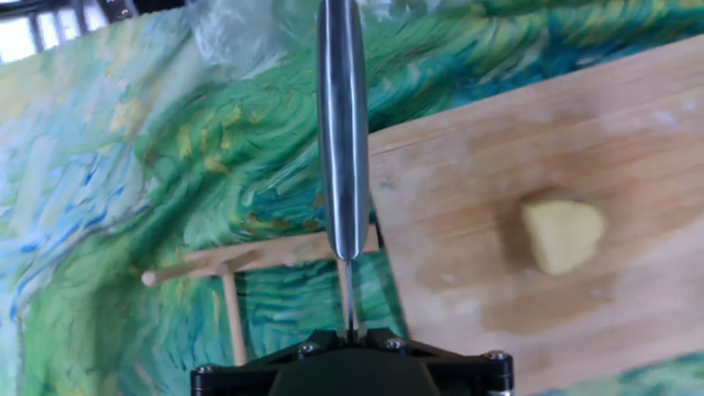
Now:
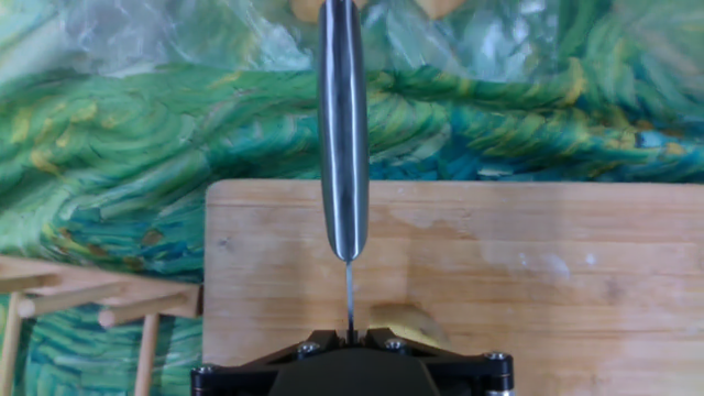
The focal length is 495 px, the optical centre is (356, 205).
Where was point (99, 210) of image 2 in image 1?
[275, 189]
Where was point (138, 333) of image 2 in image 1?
[332, 277]
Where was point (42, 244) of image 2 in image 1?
[233, 232]
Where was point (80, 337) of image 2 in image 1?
[287, 294]
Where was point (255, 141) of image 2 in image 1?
[388, 93]
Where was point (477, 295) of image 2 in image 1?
[607, 162]
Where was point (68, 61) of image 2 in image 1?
[209, 75]
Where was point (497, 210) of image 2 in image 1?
[604, 88]
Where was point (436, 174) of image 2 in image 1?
[540, 76]
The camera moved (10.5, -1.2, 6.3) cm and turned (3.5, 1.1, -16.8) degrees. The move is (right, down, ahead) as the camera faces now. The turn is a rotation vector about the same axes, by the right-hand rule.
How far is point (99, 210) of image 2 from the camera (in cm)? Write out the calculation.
Match in image 1: (275, 189)
Lens distortion: small
With the camera's turn undone = (275, 189) rotated by (-3.5, -1.1, 16.8) degrees = (269, 195)
Shift in x = 269 - 99 = 170 px
Pixels from centre = 269 - 356 = -87 px
Depth = (focal length * move right - pixels from centre * move ahead) / shift = (495 * 10.5 - (-87) * 6.3) / 170 = (5197.5 - (-548.1)) / 170 = 5745.6 / 170 = 33.8 cm
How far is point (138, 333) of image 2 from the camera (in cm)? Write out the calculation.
Match in image 1: (332, 277)
Lens distortion: small
With the camera's turn undone = (332, 277) rotated by (-3.5, -1.1, 16.8) degrees = (298, 296)
Shift in x = 298 - 138 = 160 px
Pixels from centre = 298 - 356 = -58 px
Depth = (focal length * move right - pixels from centre * move ahead) / shift = (495 * 10.5 - (-58) * 6.3) / 160 = (5197.5 - (-365.4)) / 160 = 5562.9 / 160 = 34.8 cm
